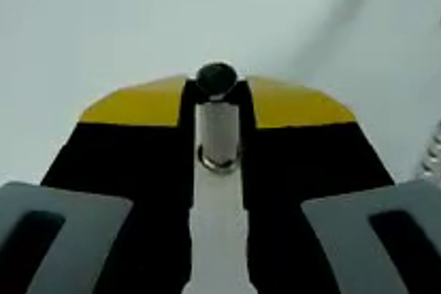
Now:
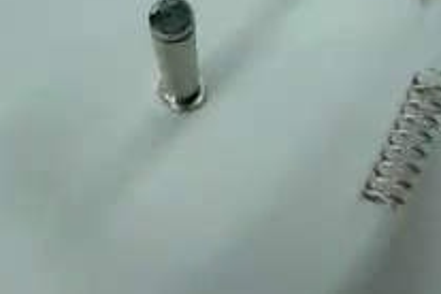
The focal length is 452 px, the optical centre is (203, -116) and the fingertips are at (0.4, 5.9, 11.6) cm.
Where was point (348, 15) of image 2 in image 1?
[388, 56]
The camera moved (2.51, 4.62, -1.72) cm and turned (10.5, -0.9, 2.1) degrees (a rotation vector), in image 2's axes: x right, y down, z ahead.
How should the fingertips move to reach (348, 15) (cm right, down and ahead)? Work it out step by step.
Match in image 1: (388, 56)
Lens distortion: too large to triangulate
Estimated depth ≈ 17.1 cm
Right of the camera ≈ 5.9 cm
Down from the camera ≈ 5.3 cm
From the fingertips = (right, down, depth) − fingertips = (5.9, 5.3, 17.1) − (0.4, 5.9, 11.6) = (5.5, -0.6, 5.5) cm
Between the fingers? no
